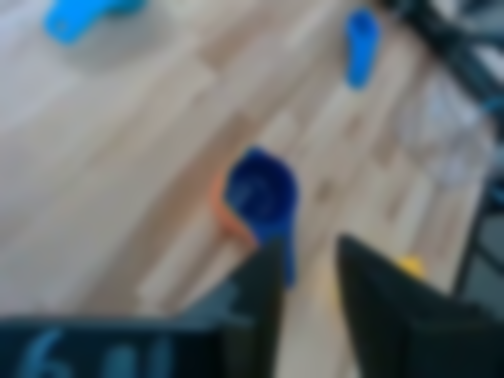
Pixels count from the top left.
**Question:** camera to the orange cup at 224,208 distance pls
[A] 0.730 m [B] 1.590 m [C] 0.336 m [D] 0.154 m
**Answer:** [C]

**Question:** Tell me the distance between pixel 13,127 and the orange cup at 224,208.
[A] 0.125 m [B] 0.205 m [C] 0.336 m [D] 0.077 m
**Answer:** [B]

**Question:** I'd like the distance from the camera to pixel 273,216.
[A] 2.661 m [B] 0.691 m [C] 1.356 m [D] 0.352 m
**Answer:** [D]

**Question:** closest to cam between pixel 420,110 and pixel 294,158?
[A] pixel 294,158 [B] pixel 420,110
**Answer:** [A]

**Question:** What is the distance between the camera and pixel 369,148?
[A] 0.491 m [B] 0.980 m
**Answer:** [A]

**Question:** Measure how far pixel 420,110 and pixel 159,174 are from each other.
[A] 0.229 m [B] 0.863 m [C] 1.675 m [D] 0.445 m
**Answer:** [D]

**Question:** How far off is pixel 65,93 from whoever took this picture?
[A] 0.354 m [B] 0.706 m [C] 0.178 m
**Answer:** [A]

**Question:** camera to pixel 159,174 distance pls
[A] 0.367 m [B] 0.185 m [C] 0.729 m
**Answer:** [A]

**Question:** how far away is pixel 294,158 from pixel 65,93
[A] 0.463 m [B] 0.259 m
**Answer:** [B]

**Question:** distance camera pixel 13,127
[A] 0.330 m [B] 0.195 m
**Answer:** [A]

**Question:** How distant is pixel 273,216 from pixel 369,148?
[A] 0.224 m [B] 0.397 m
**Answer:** [A]

